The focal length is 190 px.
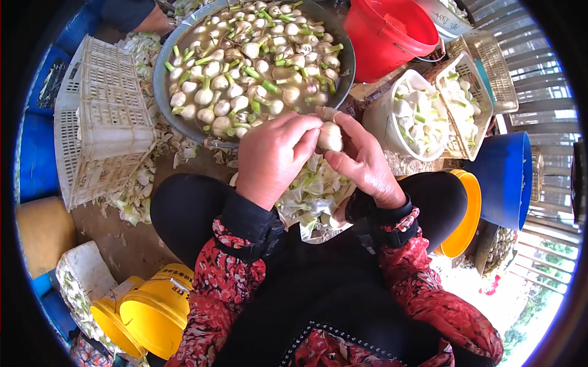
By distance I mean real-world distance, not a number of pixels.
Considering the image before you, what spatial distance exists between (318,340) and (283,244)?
0.24 meters

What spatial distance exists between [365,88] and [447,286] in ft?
4.70

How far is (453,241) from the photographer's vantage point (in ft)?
1.57

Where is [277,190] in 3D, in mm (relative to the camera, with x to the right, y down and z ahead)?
(-26, 6, 219)

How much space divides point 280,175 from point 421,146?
17.99 inches

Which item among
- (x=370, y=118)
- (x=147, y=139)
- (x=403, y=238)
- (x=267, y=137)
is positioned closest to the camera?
(x=267, y=137)

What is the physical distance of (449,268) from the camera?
871 millimetres

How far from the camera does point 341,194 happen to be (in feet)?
2.00

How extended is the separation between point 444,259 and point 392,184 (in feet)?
3.67

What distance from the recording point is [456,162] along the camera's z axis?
800mm

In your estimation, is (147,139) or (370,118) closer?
(147,139)

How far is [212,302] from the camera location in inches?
8.24

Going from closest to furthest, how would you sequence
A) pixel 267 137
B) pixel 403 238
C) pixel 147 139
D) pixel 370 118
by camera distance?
1. pixel 267 137
2. pixel 403 238
3. pixel 147 139
4. pixel 370 118

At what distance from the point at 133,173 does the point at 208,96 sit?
15.81 inches

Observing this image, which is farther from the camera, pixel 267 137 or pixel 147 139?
pixel 147 139

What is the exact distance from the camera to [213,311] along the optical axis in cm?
19.9

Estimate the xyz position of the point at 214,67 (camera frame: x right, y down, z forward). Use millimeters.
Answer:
(-247, -346, 428)

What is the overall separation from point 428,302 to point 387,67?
2.245ft

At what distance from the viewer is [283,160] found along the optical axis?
0.670 ft

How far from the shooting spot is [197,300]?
20.1cm

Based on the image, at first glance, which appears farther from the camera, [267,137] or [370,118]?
[370,118]

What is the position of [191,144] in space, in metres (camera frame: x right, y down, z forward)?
(-0.378, -0.143, 0.570)

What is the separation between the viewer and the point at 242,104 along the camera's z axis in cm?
45.5
